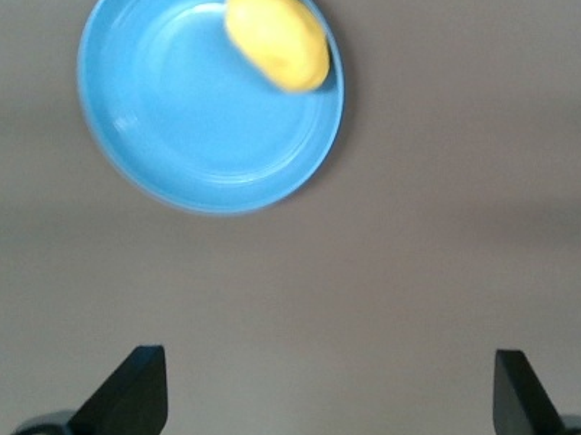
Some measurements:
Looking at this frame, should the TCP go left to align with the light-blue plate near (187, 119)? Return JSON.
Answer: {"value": true}
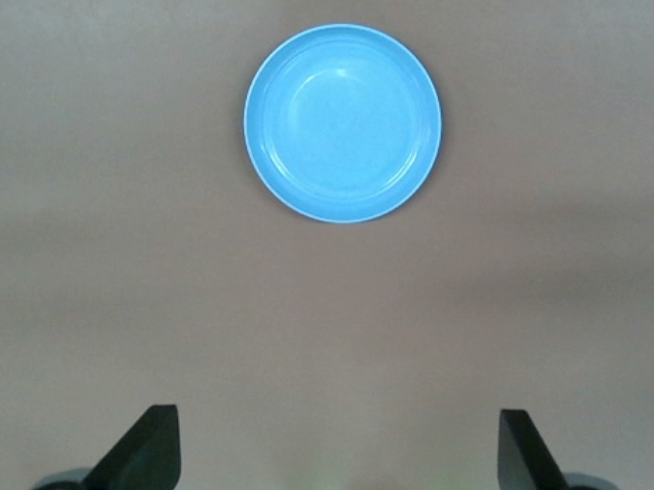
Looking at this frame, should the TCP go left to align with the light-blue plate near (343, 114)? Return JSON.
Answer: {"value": true}
